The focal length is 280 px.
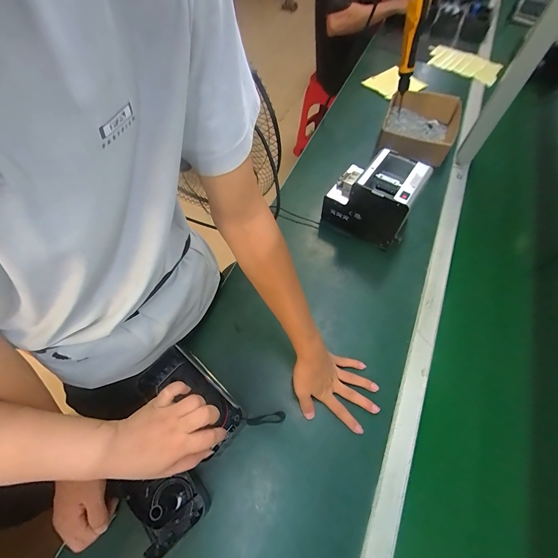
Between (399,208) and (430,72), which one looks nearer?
(399,208)

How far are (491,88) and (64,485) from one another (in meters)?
1.365

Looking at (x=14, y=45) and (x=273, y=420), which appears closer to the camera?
(x=14, y=45)

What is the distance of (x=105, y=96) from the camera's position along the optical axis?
0.633 ft

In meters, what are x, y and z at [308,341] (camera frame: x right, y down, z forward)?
(0.045, 0.094, 0.426)

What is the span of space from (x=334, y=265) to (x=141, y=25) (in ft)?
1.684

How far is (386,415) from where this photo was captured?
471 mm

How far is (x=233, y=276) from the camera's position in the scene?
0.639m

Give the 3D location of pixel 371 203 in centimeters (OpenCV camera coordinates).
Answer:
(18.0, -14.8, 55.3)

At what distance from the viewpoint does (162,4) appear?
0.180 metres

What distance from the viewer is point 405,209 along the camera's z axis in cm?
51.3

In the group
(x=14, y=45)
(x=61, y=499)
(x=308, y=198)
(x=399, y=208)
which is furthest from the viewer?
(x=308, y=198)

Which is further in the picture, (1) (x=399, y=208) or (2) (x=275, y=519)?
(1) (x=399, y=208)

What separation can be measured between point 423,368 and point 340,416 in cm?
17.3

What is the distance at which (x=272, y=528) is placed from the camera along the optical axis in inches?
16.16

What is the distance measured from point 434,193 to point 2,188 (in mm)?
781

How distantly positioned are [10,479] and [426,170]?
769mm

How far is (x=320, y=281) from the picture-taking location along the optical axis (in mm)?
605

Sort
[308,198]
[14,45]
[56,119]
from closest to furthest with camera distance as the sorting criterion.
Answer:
[14,45] < [56,119] < [308,198]

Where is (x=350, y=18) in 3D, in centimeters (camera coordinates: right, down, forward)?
(29.7, -108.9, 117.9)

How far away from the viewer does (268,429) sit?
47.6cm

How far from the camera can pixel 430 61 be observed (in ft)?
3.540

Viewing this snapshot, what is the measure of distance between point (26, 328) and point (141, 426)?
0.618ft
